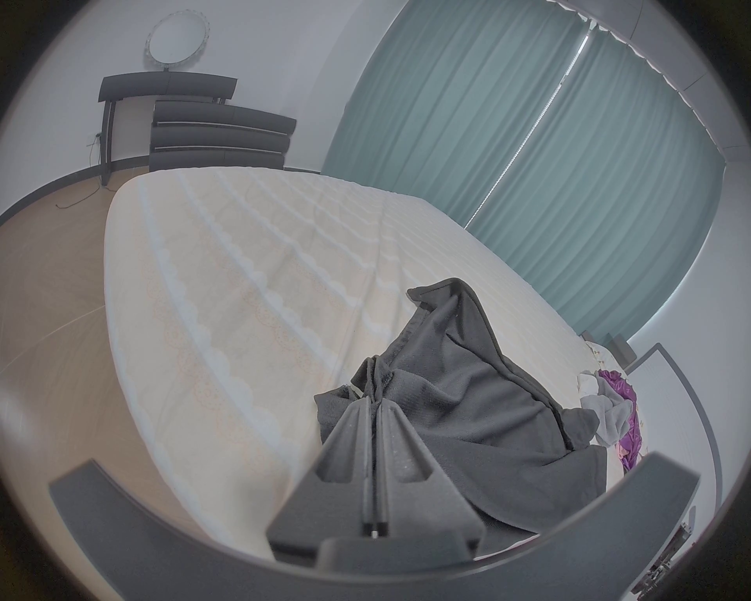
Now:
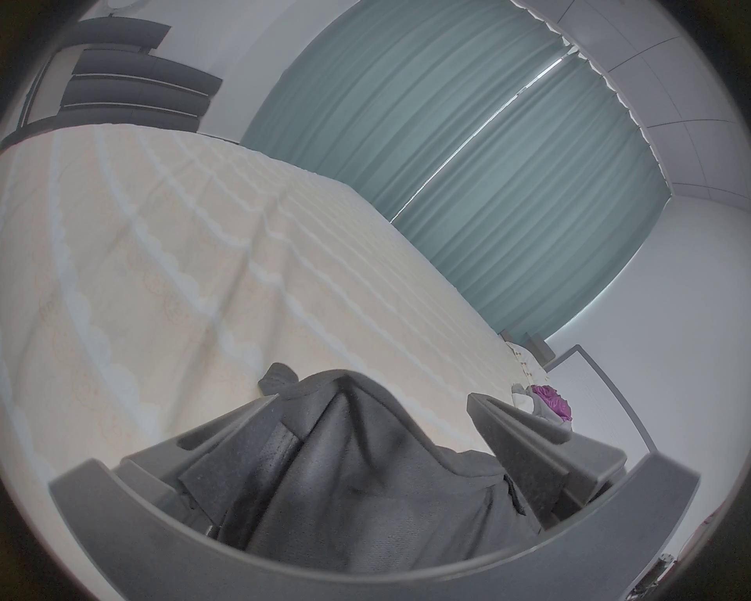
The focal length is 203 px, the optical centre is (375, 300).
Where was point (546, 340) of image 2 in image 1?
[628, 341]
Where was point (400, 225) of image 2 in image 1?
[475, 232]
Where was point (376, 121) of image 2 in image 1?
[438, 137]
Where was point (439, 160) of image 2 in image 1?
[501, 165]
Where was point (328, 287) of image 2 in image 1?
[423, 267]
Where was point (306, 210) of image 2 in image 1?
[399, 223]
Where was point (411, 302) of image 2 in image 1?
[481, 286]
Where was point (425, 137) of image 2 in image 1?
[485, 146]
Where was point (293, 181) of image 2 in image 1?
[384, 203]
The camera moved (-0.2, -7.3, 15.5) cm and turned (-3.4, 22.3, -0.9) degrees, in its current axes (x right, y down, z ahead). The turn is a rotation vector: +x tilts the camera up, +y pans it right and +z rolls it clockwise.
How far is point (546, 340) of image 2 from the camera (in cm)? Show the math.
In image 1: (628, 341)
Lens distortion: too large to triangulate
Depth ≈ 145.9 cm
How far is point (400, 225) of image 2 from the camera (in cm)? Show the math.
In image 1: (475, 232)
Lens distortion: too large to triangulate
Depth ≈ 141.1 cm
